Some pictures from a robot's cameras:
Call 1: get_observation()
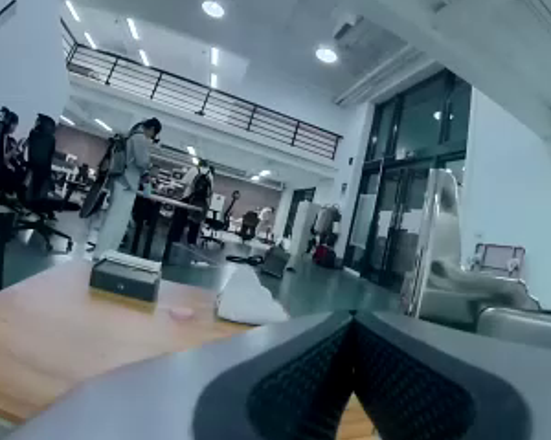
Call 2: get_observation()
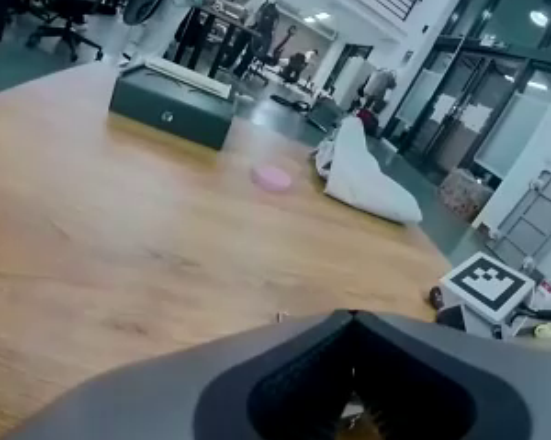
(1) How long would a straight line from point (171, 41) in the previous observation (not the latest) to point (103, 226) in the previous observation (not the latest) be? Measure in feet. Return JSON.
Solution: {"estimate_ft": 21.3}
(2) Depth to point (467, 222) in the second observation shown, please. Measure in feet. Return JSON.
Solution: {"estimate_ft": 11.2}
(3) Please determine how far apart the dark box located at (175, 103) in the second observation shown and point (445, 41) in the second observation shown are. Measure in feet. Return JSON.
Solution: {"estimate_ft": 22.1}
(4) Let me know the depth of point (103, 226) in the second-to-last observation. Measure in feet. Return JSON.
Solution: {"estimate_ft": 9.8}
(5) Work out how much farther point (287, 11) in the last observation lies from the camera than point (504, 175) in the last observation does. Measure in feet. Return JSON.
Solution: {"estimate_ft": 8.2}
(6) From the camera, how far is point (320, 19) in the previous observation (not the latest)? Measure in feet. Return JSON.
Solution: {"estimate_ft": 17.7}
